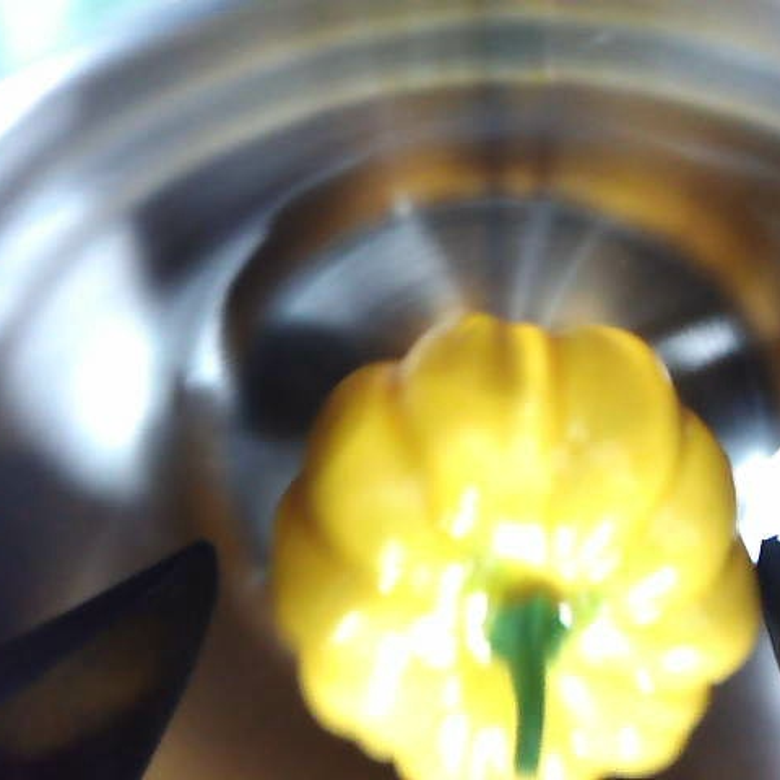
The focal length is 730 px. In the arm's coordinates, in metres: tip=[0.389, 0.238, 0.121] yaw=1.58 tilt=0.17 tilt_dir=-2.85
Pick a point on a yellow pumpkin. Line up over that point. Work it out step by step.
Yellow pumpkin: pixel (514, 636)
Going straight down, the gripper lands at: (491, 563)
Offset right in the picture ≈ 0.004 m
Offset up in the picture ≈ 0.002 m
Picture right, in the arm's axes = (cos(yaw), sin(yaw)) = (cos(1.58), sin(1.58)) = (-0.009, 1.000)
Picture up, in the arm's axes = (-sin(yaw), cos(yaw)) = (-1.000, -0.009)
Move = offset right × picture right + offset up × picture up = 0.004 × (-0.009, 1.000) + 0.002 × (-1.000, -0.009) = (-0.002, 0.004) m
Goal = tip + move = (0.389, 0.238) + (-0.002, 0.004) = (0.387, 0.242) m
Distance to move = √((-0.002)² + 0.004²) = 0.004 m
Lined up before moving (within 0.02 m)? 0.004 < 0.02, so yes
